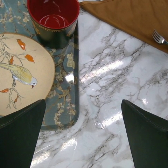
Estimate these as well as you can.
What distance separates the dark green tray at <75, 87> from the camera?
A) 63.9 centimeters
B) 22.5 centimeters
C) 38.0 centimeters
C)
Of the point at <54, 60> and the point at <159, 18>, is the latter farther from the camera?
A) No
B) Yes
B)
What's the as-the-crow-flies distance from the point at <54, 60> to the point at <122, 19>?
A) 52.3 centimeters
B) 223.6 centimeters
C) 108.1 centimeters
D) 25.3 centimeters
D)
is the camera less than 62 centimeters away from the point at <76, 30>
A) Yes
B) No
A)
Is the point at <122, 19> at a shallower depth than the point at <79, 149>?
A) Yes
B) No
B)
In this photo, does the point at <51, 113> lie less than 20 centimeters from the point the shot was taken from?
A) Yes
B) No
B)
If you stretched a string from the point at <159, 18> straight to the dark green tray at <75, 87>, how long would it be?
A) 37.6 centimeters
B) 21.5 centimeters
A)
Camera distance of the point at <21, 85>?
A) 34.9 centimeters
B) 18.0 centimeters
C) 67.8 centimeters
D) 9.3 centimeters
A)
